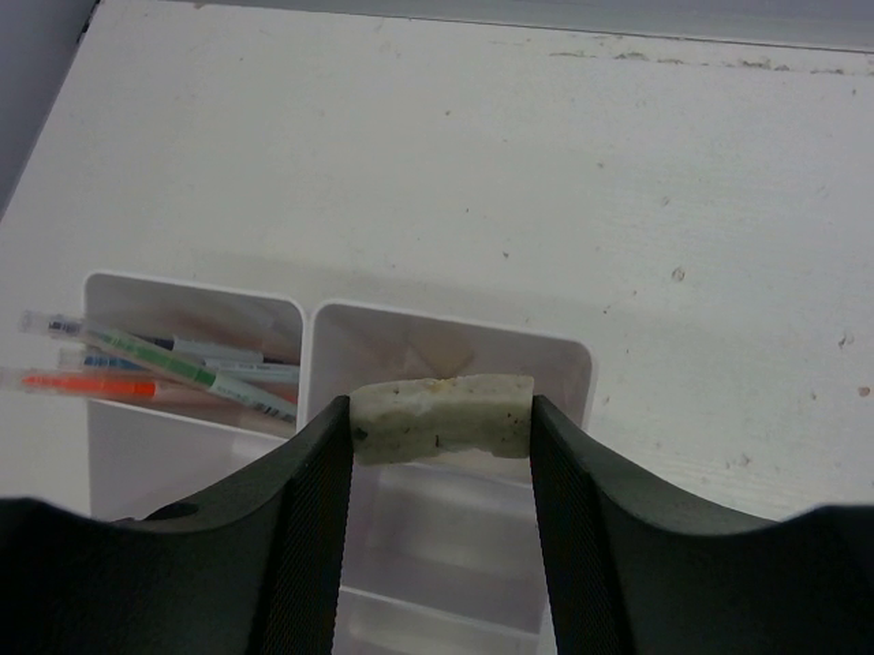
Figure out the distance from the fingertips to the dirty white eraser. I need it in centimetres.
0.9 cm
